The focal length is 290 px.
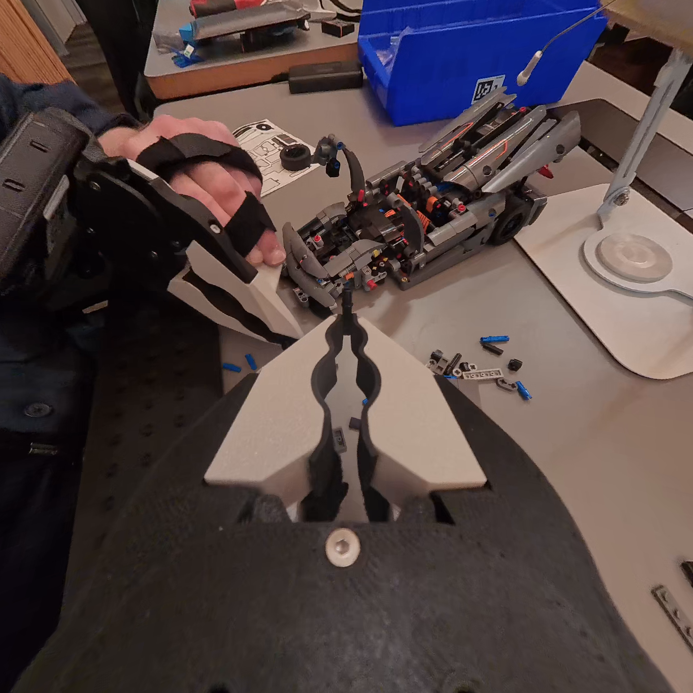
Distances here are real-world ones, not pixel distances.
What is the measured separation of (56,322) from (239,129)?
1.276ft

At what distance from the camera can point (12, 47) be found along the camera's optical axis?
1.303 feet

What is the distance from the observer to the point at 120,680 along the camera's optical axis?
3.7cm

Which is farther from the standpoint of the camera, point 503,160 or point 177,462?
point 503,160

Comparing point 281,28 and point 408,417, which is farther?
point 281,28

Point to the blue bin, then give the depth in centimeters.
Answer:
(469,64), 38.6 centimeters

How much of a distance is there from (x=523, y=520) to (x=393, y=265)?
0.826 feet

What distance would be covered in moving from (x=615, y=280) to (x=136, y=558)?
37.9 cm

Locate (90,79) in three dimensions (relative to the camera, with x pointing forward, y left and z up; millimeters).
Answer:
(2439, 2151, 2236)

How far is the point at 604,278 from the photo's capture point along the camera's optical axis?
27.8cm

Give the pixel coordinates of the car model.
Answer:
(423,221)

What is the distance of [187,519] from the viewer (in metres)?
0.06

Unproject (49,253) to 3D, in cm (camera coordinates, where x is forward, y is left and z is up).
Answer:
(15.5, 15.8, 4.9)

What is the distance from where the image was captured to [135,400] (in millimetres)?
228

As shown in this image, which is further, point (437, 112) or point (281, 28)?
point (281, 28)

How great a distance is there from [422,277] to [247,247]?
0.549 ft

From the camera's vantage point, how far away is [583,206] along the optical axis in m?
0.33

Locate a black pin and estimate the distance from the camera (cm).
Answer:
(346, 304), 13.7 cm

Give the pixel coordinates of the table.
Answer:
(562, 469)

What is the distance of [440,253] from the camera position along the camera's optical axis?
0.28 metres

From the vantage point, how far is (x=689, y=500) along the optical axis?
0.19m
